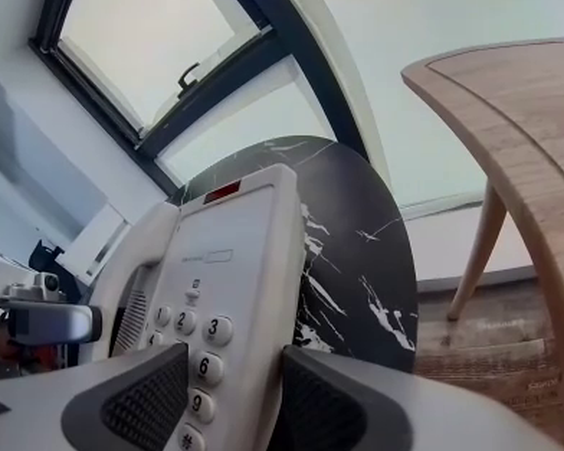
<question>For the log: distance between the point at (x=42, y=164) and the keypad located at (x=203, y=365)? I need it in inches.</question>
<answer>56.7 inches</answer>
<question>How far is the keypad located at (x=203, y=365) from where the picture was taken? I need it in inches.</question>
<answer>3.7 inches</answer>
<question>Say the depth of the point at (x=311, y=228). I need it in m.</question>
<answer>0.189 metres</answer>
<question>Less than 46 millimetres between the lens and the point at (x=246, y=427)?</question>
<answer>nope</answer>
